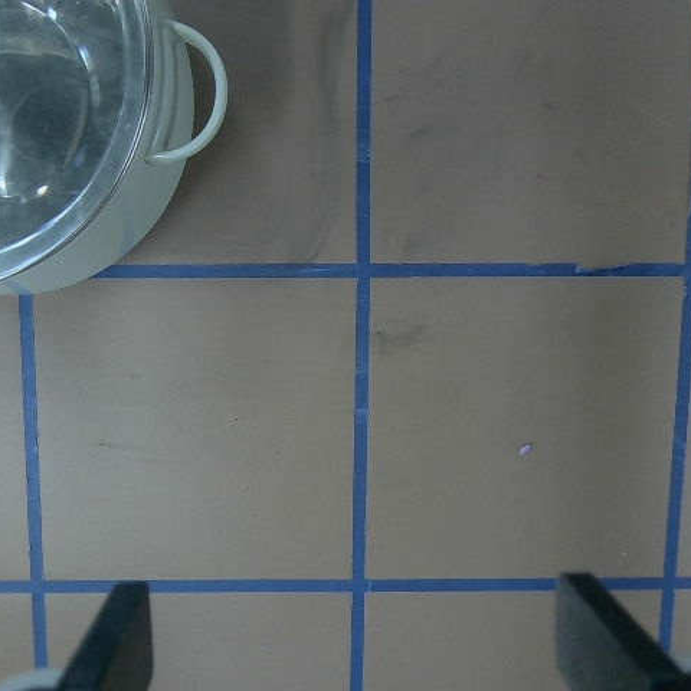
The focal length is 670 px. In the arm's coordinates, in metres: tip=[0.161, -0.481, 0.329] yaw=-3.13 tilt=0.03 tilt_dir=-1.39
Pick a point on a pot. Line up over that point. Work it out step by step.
Pot: at (15, 143)
Going straight down, the gripper lands at: (319, 397)
Gap right in the picture ≈ -0.176 m
Gap up in the picture ≈ 0.164 m
Picture right, in the arm's axes = (cos(yaw), sin(yaw)) = (cos(-3.13), sin(-3.13)) = (-1.000, -0.012)
Picture up, in the arm's axes = (-sin(yaw), cos(yaw)) = (0.012, -1.000)
Move = gap right × picture right + gap up × picture up = -0.176 × (-1.000, -0.012) + 0.164 × (0.012, -1.000) = (0.178, -0.162) m
Target = tip + move = (0.161, -0.481) + (0.178, -0.162) = (0.339, -0.643) m
Length of the move = √(0.178² + (-0.162)²) = 0.241 m
Lined up to begin with (within 0.02 m)? 0.241 ≥ 0.02, so no
